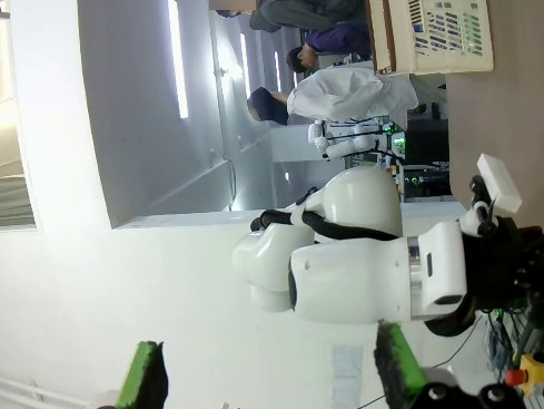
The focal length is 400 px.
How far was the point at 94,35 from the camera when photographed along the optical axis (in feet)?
6.870

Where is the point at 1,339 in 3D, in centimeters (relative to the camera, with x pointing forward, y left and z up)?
(281.8, 239.4, -114.9)

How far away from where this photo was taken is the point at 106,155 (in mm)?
2242

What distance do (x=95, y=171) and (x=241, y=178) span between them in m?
2.617

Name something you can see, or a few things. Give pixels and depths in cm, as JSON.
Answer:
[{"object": "basket", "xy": [434, 13], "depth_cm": 63.5}]

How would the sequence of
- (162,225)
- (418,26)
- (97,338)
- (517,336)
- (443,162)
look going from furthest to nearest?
1. (443,162)
2. (97,338)
3. (162,225)
4. (517,336)
5. (418,26)

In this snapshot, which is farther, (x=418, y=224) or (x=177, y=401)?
(x=177, y=401)

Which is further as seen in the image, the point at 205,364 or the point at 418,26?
the point at 205,364

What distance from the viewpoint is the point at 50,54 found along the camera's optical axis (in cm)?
200.4

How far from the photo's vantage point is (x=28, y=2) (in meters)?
1.921

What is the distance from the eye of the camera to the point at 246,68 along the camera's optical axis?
478.9 centimetres

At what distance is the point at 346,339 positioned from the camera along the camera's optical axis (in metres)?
2.187

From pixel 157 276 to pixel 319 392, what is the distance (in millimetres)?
1257

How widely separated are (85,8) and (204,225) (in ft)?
4.858

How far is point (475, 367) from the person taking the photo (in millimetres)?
1849

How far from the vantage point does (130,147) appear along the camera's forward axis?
2526mm

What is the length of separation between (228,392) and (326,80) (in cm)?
203.4

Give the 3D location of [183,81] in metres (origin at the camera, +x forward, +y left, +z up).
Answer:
(3.383, 0.787, 1.090)
